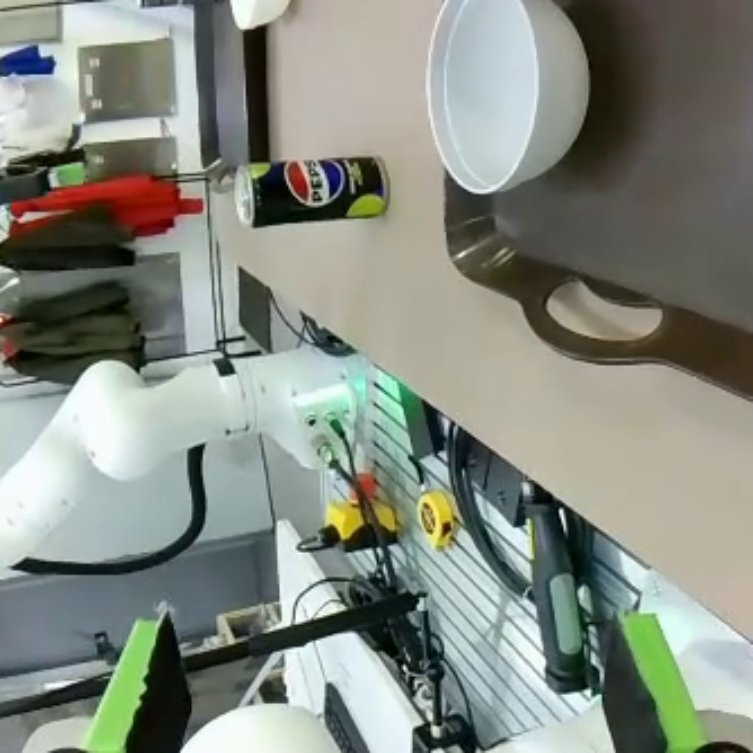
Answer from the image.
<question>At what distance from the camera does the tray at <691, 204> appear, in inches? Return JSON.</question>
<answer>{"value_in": 13.4}</answer>
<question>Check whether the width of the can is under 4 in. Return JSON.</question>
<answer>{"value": true}</answer>
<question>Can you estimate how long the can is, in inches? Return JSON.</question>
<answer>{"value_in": 4.8}</answer>
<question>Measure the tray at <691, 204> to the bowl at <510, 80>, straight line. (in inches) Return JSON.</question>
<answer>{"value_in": 5.3}</answer>
